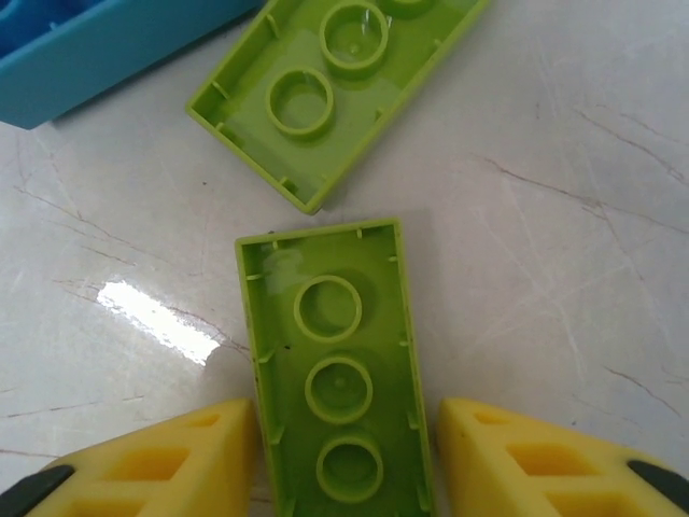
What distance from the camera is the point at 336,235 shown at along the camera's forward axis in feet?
0.277

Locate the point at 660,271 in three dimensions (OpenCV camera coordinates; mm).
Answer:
(68, 3, 89)

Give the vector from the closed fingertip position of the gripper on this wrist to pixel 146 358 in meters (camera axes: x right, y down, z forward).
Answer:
(-0.045, -0.013, 0.003)

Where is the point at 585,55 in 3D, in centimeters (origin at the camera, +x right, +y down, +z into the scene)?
(5.2, -4.3, 8.9)

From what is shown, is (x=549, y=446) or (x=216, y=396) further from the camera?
(x=216, y=396)

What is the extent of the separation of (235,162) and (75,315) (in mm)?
51

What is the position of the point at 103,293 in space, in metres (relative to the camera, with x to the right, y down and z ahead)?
(-0.054, 0.008, 0.096)

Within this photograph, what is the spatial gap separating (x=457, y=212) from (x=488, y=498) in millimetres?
54

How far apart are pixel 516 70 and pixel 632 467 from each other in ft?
0.251

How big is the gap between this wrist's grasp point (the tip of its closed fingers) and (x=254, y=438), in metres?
0.022

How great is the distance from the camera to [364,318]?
0.277ft

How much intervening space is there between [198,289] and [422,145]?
59mm

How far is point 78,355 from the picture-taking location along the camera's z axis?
9.7 centimetres

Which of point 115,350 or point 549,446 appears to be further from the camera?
point 115,350

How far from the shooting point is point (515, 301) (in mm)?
91

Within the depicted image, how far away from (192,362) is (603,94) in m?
0.107

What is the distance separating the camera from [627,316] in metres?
0.090

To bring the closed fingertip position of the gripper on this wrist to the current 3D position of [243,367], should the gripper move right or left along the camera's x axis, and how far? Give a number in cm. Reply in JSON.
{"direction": "left", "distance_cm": 2.3}

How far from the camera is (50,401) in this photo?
98 mm

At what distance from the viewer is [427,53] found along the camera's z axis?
3.26 inches

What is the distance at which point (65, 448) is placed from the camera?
0.098m

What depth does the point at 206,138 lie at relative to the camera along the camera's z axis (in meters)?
0.094
